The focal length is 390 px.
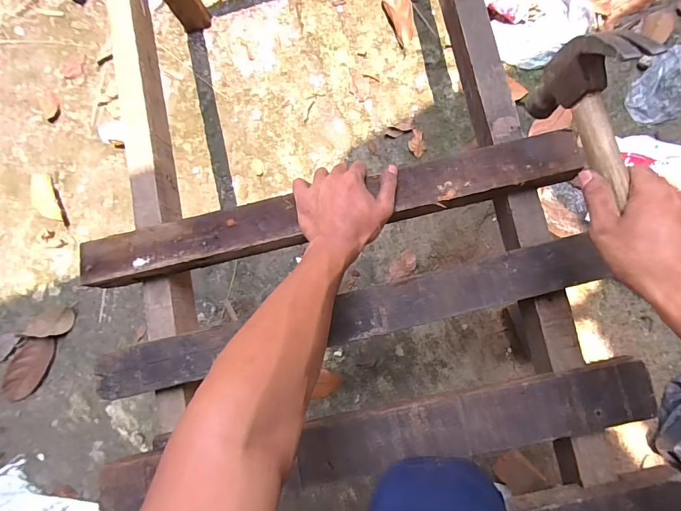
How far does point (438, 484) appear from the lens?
0.319 metres

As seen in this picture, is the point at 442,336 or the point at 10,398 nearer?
the point at 442,336

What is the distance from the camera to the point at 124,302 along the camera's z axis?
88.4cm

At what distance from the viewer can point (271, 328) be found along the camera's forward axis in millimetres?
298

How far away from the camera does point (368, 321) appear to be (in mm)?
462

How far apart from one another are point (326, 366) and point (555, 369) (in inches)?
17.89

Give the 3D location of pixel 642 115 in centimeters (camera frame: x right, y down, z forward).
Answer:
(62.0, -28.7, 73.8)

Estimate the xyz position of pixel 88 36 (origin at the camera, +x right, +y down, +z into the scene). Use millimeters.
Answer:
(-586, -514, 995)

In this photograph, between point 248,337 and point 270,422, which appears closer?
point 270,422

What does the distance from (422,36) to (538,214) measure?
1.892ft

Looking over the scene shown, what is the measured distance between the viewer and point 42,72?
0.992 m

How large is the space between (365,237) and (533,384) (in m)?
0.249

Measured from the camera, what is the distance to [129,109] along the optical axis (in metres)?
0.604

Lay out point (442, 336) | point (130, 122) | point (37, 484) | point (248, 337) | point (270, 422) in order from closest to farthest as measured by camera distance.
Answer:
point (270, 422)
point (248, 337)
point (130, 122)
point (442, 336)
point (37, 484)

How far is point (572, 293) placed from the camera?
0.731 metres

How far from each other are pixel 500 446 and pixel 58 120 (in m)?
1.116

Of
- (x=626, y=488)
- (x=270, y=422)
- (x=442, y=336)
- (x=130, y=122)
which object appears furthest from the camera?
(x=442, y=336)

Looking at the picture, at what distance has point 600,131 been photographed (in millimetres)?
308

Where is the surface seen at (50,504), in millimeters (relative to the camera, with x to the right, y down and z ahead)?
(-554, 480, 824)

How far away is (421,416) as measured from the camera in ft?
1.406

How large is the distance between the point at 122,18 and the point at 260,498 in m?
0.697

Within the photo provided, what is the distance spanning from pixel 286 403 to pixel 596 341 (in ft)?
2.207
